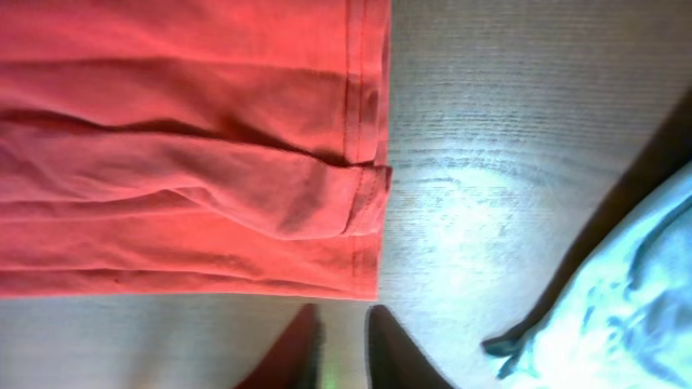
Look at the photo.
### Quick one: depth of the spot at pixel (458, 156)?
18 centimetres

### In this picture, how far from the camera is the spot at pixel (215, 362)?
31 centimetres

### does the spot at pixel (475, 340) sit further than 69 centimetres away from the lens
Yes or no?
No

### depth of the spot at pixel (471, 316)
27 centimetres

